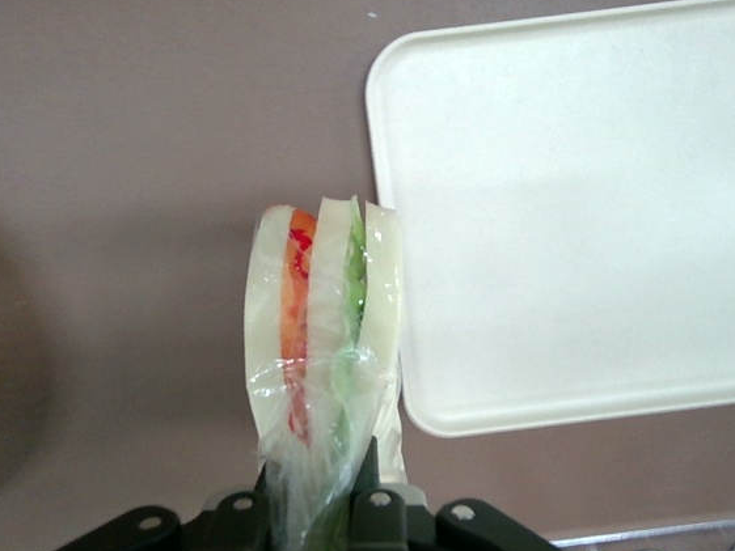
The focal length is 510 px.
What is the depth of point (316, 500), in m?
0.125
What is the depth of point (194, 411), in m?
0.370
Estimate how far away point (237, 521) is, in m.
0.109
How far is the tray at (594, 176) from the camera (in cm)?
35.2
